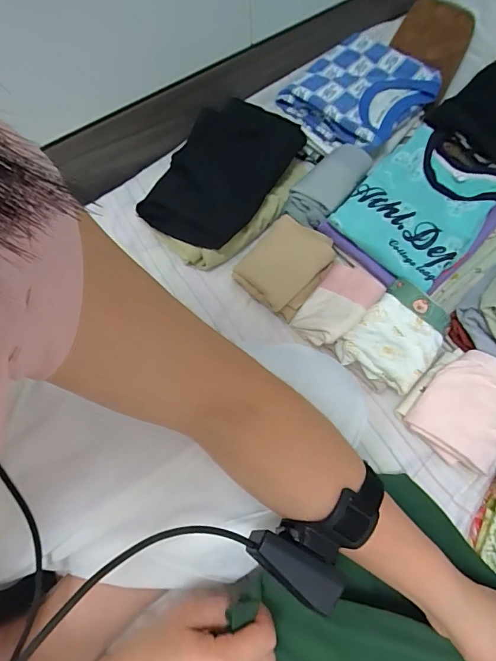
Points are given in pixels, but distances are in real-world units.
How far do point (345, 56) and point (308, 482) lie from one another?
2.048 ft

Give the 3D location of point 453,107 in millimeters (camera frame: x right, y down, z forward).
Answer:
(291, -316, 599)

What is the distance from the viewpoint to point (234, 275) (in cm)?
54.6

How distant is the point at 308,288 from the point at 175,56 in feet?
2.113

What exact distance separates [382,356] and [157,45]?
0.817 m

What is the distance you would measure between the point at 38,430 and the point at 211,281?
290 millimetres

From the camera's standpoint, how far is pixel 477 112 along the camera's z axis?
1.958 ft

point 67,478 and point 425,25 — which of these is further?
point 425,25

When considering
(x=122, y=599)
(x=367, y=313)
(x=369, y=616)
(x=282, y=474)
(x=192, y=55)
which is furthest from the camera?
(x=192, y=55)

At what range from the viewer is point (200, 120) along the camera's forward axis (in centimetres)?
58.3

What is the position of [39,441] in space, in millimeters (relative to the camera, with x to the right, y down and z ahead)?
(-171, 91, 349)

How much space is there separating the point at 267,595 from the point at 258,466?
13.3 cm

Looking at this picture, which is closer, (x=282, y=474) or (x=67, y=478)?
(x=282, y=474)

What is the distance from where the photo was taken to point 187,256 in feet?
1.841

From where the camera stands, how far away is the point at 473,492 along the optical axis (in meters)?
0.433

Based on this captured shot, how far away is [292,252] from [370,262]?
0.096 meters

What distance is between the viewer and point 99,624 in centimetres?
37.8

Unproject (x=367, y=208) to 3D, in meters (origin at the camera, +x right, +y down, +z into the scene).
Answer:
(0.146, -0.150, 0.520)

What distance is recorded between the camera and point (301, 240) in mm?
528

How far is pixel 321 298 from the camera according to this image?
1.656 ft

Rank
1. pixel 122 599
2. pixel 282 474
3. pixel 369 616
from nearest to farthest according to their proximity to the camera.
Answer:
pixel 282 474 < pixel 369 616 < pixel 122 599

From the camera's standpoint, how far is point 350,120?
570mm
